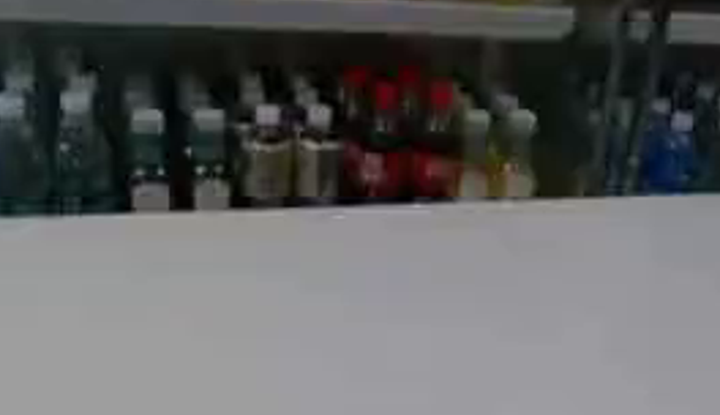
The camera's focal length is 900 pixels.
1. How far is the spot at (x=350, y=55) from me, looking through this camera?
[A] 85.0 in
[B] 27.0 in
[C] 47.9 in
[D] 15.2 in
[C] 47.9 in
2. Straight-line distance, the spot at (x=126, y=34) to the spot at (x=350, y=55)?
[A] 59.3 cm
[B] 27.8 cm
[B] 27.8 cm
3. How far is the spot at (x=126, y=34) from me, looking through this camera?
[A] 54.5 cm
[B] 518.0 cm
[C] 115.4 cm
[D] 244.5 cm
[C] 115.4 cm
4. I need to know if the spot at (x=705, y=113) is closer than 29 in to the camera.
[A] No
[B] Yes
[A] No
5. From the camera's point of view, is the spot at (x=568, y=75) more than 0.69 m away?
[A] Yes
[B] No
[A] Yes
